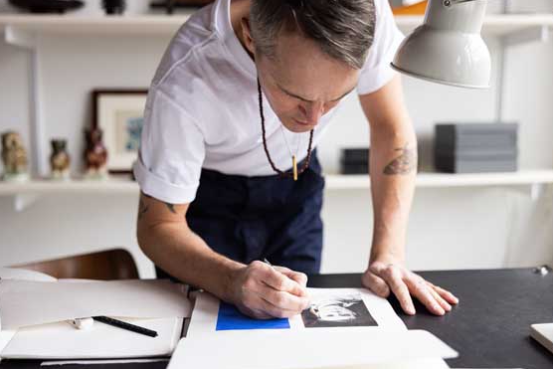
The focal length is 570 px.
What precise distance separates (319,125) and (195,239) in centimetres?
42

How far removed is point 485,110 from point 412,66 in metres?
1.69

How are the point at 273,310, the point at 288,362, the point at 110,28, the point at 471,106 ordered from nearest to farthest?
the point at 288,362 < the point at 273,310 < the point at 110,28 < the point at 471,106

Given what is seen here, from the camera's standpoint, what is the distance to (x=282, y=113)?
97cm

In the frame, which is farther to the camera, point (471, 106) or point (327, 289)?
point (471, 106)

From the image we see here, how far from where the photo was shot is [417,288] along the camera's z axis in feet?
3.07

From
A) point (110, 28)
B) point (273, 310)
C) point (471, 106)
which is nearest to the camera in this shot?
point (273, 310)

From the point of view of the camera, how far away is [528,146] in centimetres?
241

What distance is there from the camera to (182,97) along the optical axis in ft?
3.54

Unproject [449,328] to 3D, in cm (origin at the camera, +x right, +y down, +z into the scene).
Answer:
(26, 21, 85)

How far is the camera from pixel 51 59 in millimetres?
2144

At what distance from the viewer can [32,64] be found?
2.12m

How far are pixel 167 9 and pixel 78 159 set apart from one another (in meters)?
0.66

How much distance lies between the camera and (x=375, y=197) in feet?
4.39

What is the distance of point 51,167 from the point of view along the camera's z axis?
200 centimetres

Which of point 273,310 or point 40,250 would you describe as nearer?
point 273,310

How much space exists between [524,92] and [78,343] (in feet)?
6.97

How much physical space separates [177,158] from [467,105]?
1605 mm

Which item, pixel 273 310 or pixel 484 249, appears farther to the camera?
pixel 484 249

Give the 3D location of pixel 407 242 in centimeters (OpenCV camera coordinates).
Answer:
(55, 24, 241)

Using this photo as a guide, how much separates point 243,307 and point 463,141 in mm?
1449

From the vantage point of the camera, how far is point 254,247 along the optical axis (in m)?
1.42

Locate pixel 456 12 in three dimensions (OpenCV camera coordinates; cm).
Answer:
(25, -24, 79)
